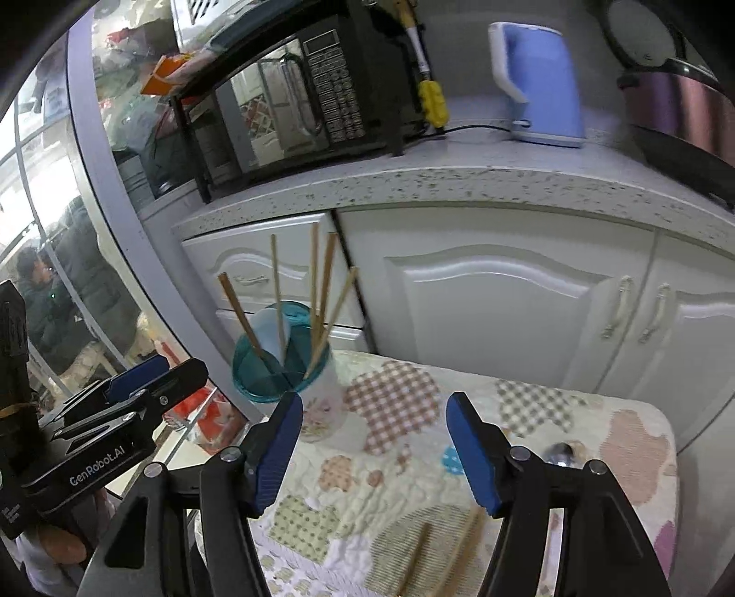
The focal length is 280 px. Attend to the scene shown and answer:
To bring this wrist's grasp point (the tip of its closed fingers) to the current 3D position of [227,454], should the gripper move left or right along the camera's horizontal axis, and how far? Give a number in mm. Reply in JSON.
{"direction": "left", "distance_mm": 45}

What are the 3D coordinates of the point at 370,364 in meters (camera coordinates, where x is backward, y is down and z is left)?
(-0.420, 0.057, 0.001)

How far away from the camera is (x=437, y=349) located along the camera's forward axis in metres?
0.493

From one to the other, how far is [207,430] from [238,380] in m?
0.719

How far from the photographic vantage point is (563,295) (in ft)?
1.036

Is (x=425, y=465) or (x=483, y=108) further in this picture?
(x=483, y=108)

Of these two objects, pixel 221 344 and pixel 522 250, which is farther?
pixel 221 344

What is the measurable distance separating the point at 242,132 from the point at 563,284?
61.6cm

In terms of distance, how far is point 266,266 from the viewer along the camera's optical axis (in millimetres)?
487

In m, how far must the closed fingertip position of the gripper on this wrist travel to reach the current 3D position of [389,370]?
0.275

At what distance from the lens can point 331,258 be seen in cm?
24.6

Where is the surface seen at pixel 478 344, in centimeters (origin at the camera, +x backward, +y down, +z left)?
(-44.2, 3.0, -17.8)

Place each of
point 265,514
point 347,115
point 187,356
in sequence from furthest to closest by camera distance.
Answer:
point 187,356 > point 347,115 > point 265,514

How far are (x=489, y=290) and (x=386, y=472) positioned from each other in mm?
271

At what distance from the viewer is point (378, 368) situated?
1.348ft

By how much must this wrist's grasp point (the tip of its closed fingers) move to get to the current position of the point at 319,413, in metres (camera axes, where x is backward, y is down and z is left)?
(-0.173, 0.062, 0.058)

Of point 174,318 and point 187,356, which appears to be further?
point 187,356

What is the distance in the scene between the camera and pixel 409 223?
346 mm

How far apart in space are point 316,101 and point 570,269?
1.450ft

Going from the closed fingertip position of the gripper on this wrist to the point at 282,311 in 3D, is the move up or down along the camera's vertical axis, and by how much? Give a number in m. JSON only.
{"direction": "up", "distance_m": 0.054}

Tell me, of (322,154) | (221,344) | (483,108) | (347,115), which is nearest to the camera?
(347,115)

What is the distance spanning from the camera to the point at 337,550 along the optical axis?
22.6 cm

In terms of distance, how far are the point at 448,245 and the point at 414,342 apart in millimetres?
208

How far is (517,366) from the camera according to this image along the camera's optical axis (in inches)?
17.18

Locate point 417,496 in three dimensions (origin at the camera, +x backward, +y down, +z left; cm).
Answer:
(-26.2, 18.3, -5.0)

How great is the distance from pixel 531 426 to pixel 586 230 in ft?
0.792

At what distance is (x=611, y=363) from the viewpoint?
0.339 meters
